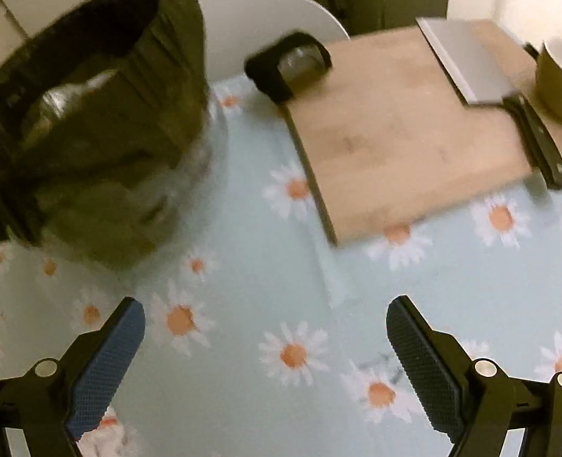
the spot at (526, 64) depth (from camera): 0.296 m
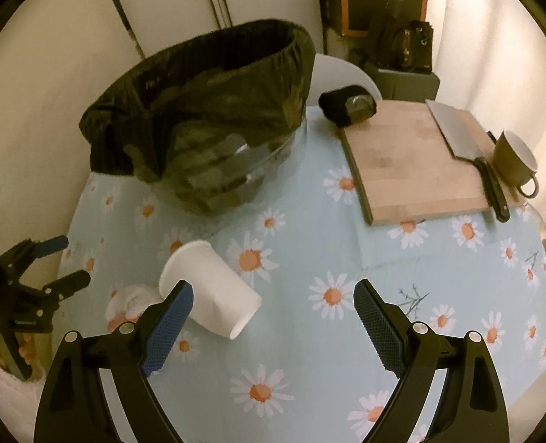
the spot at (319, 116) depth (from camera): 0.359 m
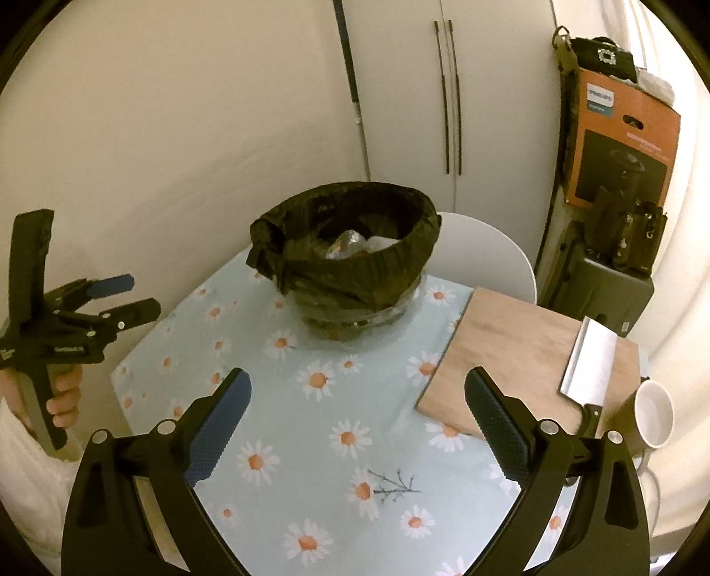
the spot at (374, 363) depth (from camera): 0.397 m
